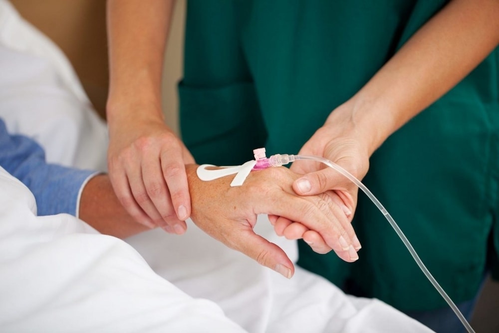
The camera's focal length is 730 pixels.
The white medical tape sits 71 centimetres from the camera.
